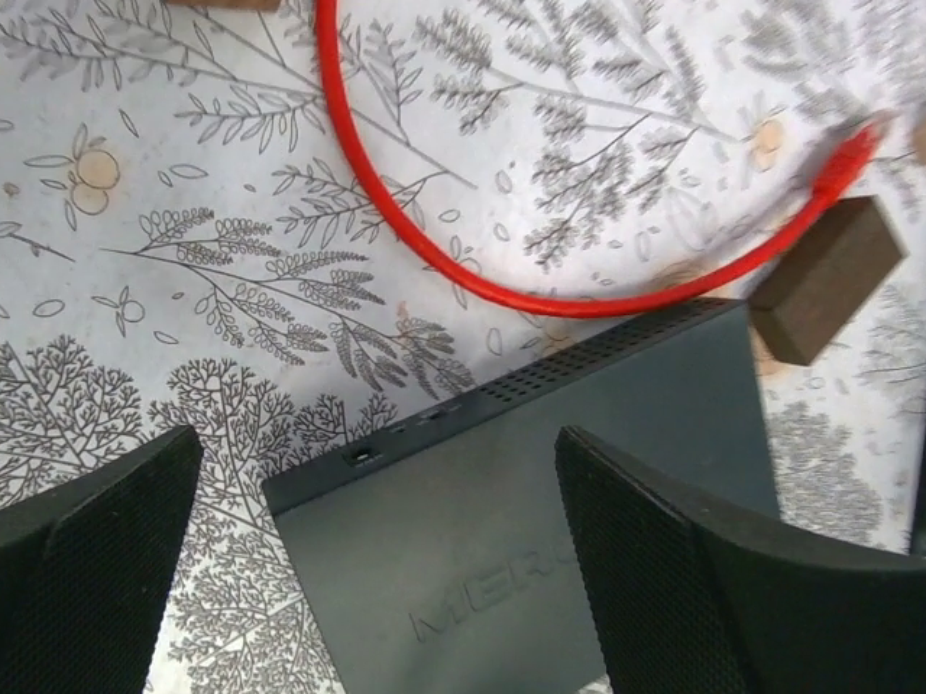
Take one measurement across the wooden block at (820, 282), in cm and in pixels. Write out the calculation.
True size: about 6.1 cm
Edges: (767, 344), (882, 212)
Size in the image = sqrt((882 - 767)^2 + (344 - 212)^2) = 175 px
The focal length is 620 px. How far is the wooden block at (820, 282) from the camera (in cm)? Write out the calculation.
Depth = focal length * true size / size in the image = 620 * 6.1 / 175 = 21.6 cm
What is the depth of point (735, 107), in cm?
21.3
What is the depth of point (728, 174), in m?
0.22
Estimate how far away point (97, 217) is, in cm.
15.8
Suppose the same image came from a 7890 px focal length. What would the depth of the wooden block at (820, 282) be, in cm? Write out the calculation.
Depth = focal length * true size / size in the image = 7890 * 6.1 / 175 = 275.0 cm
